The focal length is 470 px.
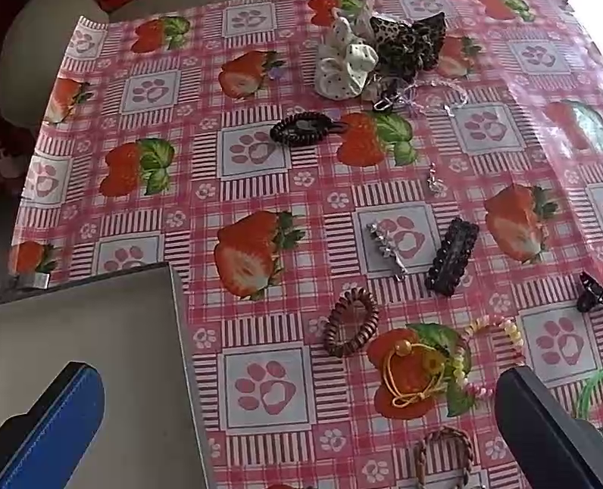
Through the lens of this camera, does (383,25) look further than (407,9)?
No

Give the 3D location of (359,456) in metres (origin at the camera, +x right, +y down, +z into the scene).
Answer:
(0.045, 0.163, 0.332)

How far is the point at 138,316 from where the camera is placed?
39.2 cm

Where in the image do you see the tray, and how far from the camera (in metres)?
(109, 319), 0.393 metres

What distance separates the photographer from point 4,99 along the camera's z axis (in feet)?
2.304

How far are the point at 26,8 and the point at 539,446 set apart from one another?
1148mm

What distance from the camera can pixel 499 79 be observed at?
51.0 cm

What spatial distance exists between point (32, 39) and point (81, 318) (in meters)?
0.658

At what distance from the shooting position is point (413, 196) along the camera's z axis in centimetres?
43.9

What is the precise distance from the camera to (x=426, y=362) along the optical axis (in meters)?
0.358

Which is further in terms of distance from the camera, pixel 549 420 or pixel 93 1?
pixel 93 1

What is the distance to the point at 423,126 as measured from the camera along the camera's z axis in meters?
0.481

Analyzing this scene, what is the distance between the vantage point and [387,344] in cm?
37.3

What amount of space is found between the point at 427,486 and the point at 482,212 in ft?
0.836

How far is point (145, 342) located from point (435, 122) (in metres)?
0.370

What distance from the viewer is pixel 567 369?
0.344 m

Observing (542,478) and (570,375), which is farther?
(570,375)

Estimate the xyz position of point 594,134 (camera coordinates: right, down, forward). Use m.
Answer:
(0.347, -0.128, 0.465)
